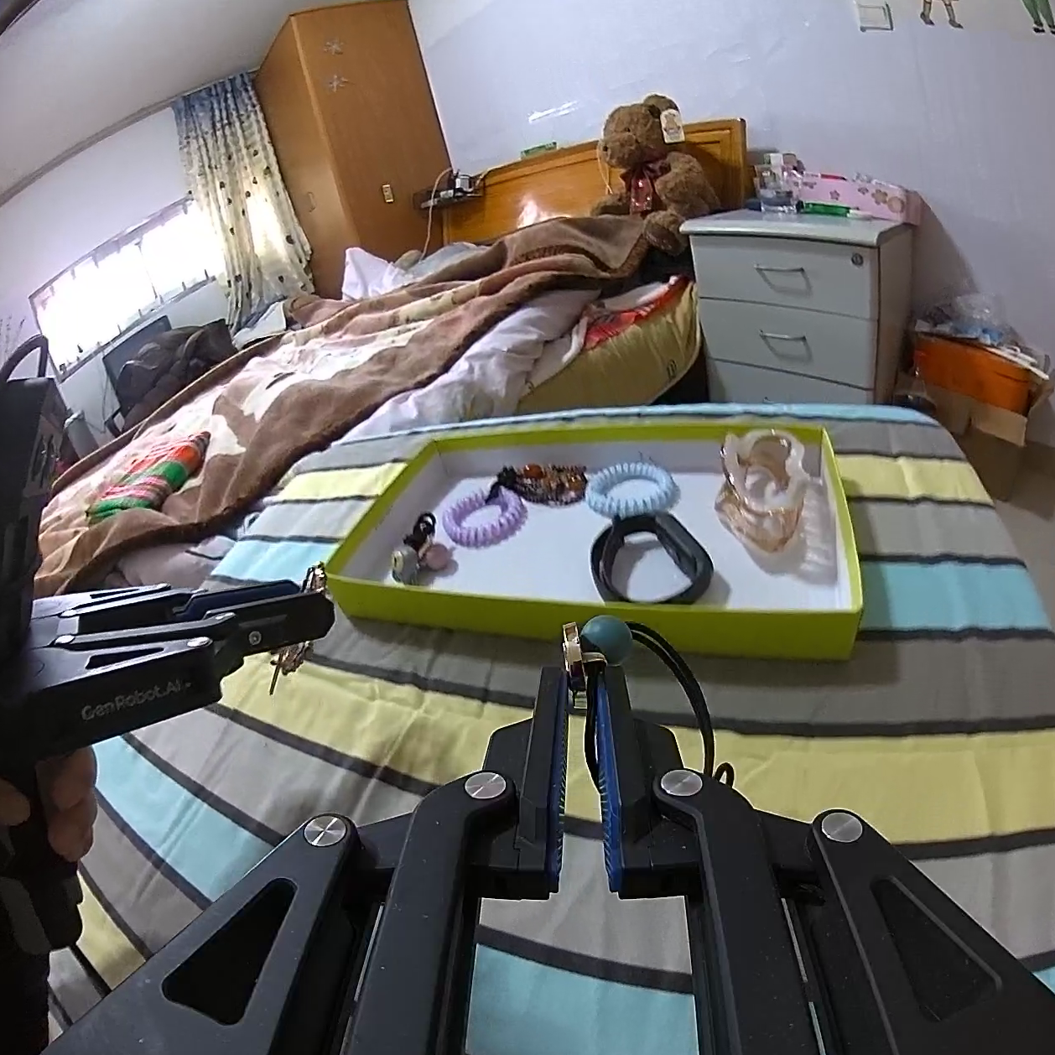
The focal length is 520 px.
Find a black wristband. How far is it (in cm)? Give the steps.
Location: (693, 560)
Opposite edges: (590, 558), (709, 558)
Apparent size = 709 − 590 = 119 px
True size ≈ 6.0 cm
Distance = focal length × true size ÷ apparent size = 520 × 6.0 ÷ 119 = 26.2 cm
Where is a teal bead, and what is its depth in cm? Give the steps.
Location: (605, 632)
Opposite edges: (588, 621), (630, 652)
Apparent size = √((630 − 588)² + (652 − 621)²) = 52 px
True size ≈ 1.4 cm
Distance = focal length × true size ÷ apparent size = 520 × 1.4 ÷ 52 = 14.0 cm
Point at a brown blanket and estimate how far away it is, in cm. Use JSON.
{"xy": [293, 390], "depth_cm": 81.2}
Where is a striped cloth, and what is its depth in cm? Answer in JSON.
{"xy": [949, 730], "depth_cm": 16.1}
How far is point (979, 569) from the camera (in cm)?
21.5
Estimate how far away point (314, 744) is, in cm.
22.2
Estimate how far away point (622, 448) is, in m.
0.334
